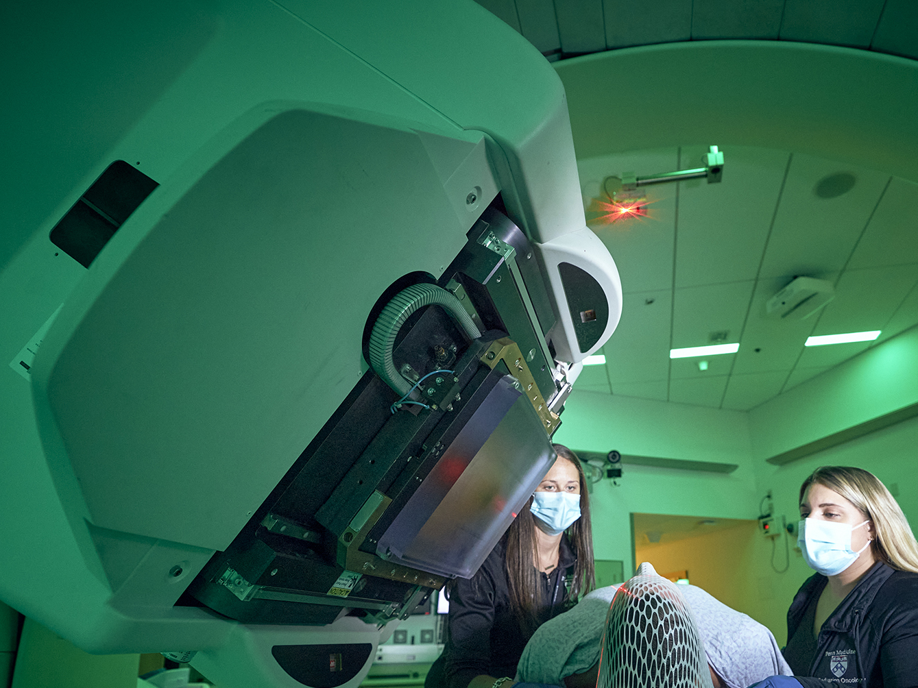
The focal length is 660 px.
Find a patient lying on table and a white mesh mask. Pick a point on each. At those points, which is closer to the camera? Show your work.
Patient lying on table: pixel (714, 625), depth ≈ 135.7 cm
White mesh mask: pixel (652, 656), depth ≈ 113.3 cm
Compare the depths: 113.3 < 135.7
Answer: white mesh mask
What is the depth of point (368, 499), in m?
0.99
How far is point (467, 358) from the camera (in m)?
1.03
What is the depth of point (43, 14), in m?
0.72
